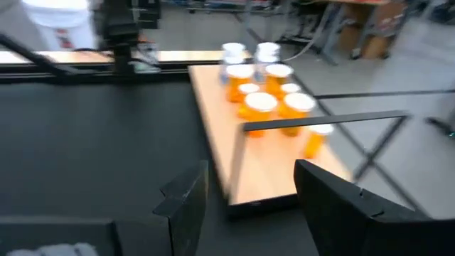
The gap from the gripper tips to the medicine bottles located at (266, 96) is around 288 millimeters.
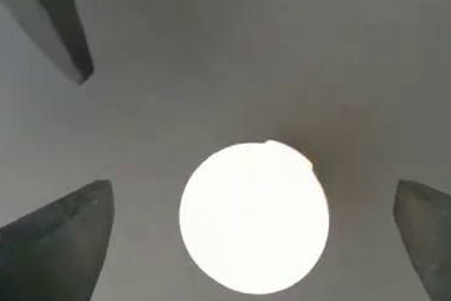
The gap from the gripper tips to the cap is around 16 millimeters.
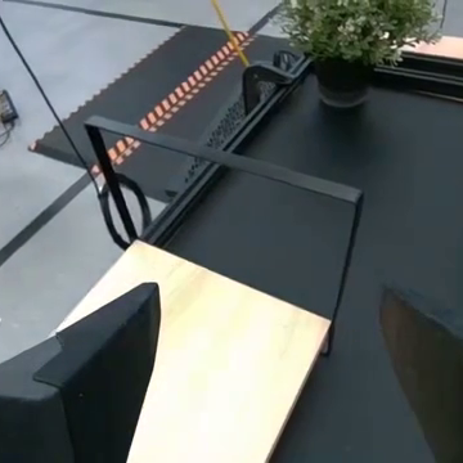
The gap from the gripper tips to the light-wood shelf board located at (202, 347) is around 221 millimeters.
